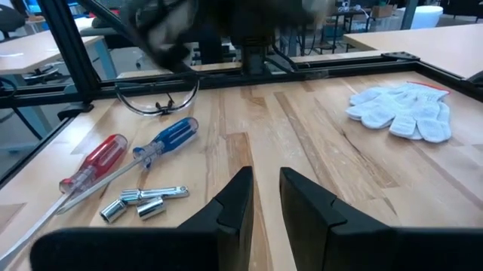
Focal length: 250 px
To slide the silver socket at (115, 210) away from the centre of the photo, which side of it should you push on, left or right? right
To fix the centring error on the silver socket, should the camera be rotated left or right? left
